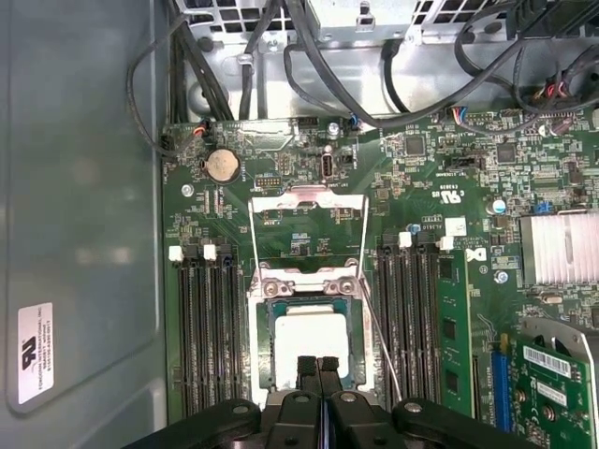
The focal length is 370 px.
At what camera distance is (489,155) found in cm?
23.6

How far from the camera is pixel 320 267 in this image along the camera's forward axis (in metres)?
0.23

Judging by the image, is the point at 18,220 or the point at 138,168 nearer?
the point at 18,220

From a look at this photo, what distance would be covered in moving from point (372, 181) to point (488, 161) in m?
0.08

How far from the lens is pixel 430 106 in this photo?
25.2 centimetres

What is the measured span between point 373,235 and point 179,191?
126mm

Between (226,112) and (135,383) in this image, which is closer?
(135,383)

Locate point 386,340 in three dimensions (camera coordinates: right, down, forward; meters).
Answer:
(0.055, 0.069, 0.228)

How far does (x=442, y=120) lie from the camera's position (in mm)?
238

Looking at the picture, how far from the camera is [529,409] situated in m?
0.20

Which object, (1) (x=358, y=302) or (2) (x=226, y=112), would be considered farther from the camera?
(2) (x=226, y=112)

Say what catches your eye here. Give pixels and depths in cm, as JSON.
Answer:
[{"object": "cpu", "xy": [314, 341], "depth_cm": 22.1}]

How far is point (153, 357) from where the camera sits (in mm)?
215

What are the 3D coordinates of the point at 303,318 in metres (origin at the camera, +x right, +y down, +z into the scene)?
(0.004, 0.054, 0.222)

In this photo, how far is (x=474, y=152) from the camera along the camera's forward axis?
0.769ft

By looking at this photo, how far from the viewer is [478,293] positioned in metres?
0.23

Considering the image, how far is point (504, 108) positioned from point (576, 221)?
8.5 cm

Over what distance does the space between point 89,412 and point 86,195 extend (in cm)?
9.0
